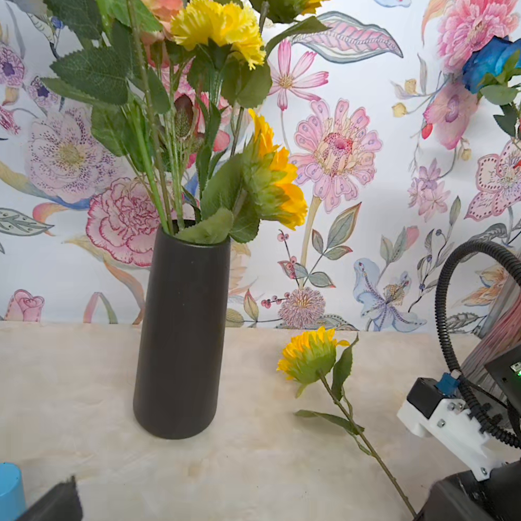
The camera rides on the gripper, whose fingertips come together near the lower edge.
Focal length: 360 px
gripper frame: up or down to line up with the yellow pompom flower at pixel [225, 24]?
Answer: up
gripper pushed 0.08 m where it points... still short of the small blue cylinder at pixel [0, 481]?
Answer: yes
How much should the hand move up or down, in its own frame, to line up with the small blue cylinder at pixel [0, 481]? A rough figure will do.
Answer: down: 14 cm
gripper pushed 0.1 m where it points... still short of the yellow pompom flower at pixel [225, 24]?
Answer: yes
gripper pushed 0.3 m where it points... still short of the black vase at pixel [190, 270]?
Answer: no
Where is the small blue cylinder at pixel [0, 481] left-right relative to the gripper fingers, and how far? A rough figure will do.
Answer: left: 19 cm
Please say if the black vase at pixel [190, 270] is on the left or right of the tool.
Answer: left
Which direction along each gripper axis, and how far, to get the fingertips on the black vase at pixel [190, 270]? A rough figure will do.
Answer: left: 6 cm, then down: 3 cm, then forward: 23 cm
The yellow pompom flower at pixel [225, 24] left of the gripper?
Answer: yes
